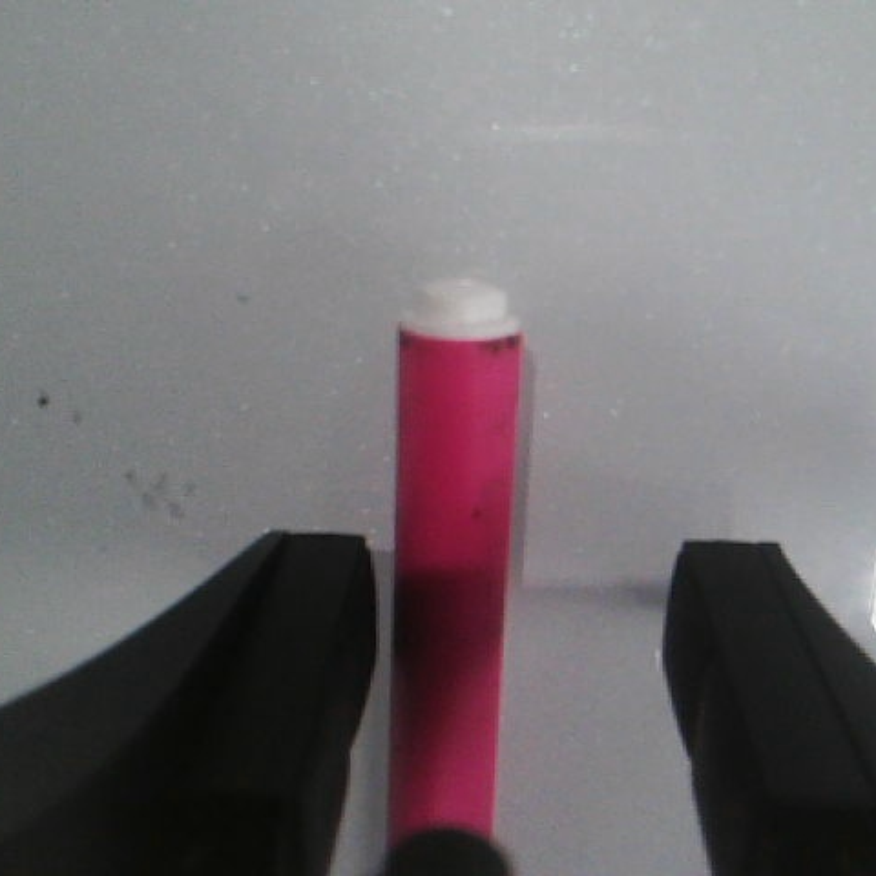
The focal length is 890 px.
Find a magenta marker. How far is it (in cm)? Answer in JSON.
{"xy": [462, 336], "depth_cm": 11.0}
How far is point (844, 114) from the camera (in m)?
0.107
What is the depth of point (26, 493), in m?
0.128
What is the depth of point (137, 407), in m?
0.123
